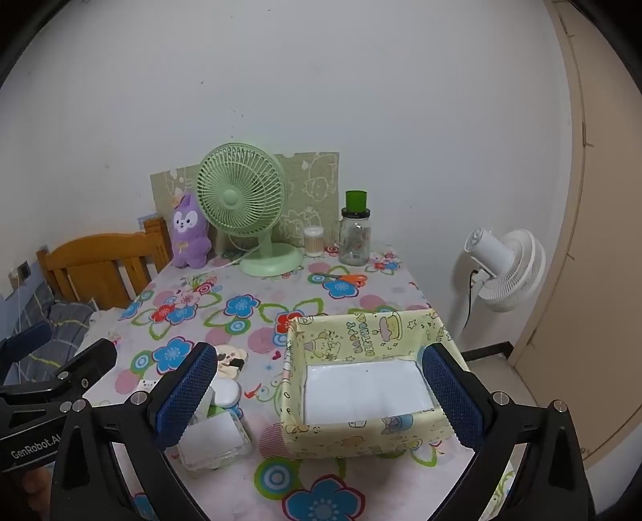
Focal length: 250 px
Please report the distance between the lens and the spot at pixel <431, 92>. (Unit: cm) Answer in JSON. -> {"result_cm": 53.2}
Is the spot at pixel <389, 123> more in the foreground than the yellow box at <361, 333>? Answer in JSON. -> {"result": false}
Please report the distance between the lens and the spot at pixel <179, 282>. (Unit: cm) Answer in JSON. -> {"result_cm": 58.7}
Tell me which of the spot at pixel <162, 172> and the spot at pixel <234, 469> sits nearer to the lens. Answer in JSON. -> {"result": "spot at pixel <234, 469>"}
depth from camera for the spot at pixel <324, 165>
(Unit: cm) Answer in JSON. -> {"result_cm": 65.0}
So how far away from us is the spot at pixel <504, 194> in this picture (cm)? Answer in JSON. -> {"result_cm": 68.9}
Taking depth into account, what's the distance between the spot at pixel <324, 165> and the yellow box at <361, 333> (cm)? Answer in JSON. -> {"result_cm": 51.2}
